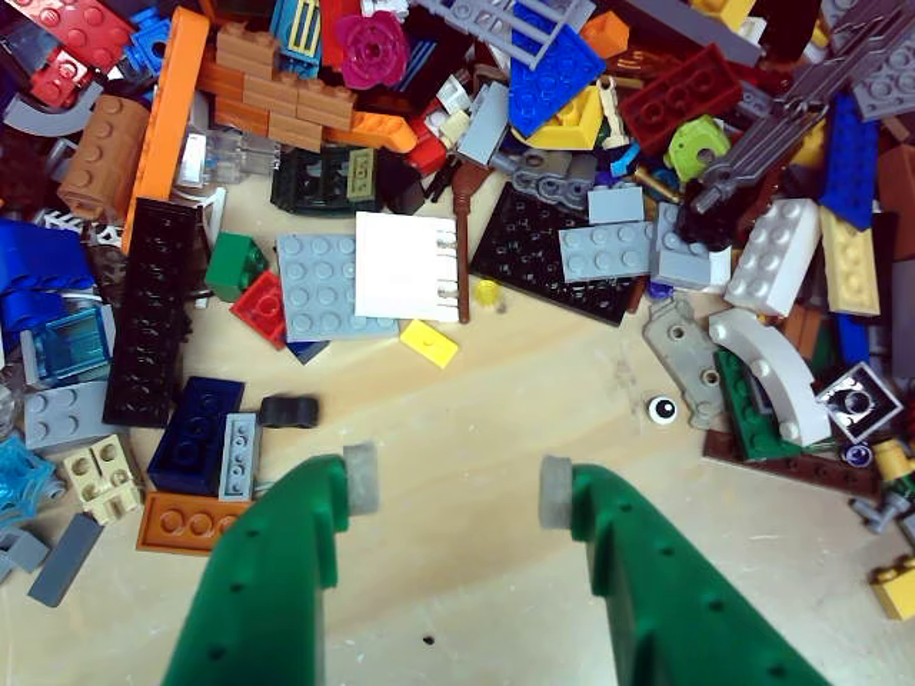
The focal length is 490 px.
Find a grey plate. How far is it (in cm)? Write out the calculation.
Location: (322, 283)
Edges: (333, 235), (342, 339)
Apparent span = √((342 - 333)² + (339 - 235)²) = 104 px
Actual span ≈ 4.0 cm
Distance = focal length × actual span / apparent span = 490 × 4.0 / 104 = 18.8 cm
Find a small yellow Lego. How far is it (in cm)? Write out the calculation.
Location: (429, 343)
Edges: (404, 326), (452, 357)
Apparent span = √((452 - 404)² + (357 - 326)²) = 57 px
Actual span ≈ 2.2 cm
Distance = focal length × actual span / apparent span = 490 × 2.2 / 57 = 18.9 cm
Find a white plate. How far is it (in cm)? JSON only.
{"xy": [405, 269], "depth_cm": 19.2}
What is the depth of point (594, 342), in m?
0.20
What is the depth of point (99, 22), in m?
0.18
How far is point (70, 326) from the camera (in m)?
0.19
